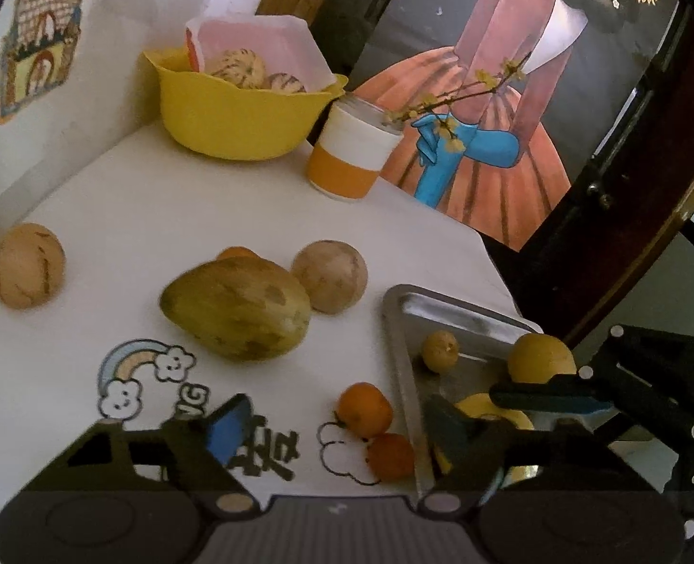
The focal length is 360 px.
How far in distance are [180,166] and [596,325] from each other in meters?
0.903

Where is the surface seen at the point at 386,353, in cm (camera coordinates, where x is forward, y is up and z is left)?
(23.5, -4.8, -2.7)

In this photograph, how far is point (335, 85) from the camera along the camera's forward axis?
1.148 feet

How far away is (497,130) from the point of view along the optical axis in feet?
2.217

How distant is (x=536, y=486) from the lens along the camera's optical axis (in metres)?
0.054

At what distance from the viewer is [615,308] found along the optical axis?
0.671 m

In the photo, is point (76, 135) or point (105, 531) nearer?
point (105, 531)

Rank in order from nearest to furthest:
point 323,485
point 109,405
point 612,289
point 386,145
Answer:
point 109,405 < point 323,485 < point 386,145 < point 612,289

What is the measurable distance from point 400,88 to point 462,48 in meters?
0.159

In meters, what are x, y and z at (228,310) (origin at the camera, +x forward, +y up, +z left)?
(0.150, -0.012, 0.052)

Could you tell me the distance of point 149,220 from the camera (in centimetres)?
22.7

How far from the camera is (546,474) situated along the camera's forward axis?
5.9 centimetres

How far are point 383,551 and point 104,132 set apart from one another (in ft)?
1.200

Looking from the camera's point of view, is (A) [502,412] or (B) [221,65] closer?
(A) [502,412]

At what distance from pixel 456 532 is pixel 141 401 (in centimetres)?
14.5

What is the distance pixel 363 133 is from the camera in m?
0.334

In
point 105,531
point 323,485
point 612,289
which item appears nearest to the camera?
point 105,531

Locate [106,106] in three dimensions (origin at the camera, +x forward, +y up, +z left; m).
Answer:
(0.237, 0.166, 0.215)

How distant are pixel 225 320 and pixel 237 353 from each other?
17mm

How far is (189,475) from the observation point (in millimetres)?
64

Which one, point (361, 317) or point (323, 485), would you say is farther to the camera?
point (361, 317)

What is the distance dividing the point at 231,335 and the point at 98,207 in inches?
6.60

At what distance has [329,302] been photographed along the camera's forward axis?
226 mm
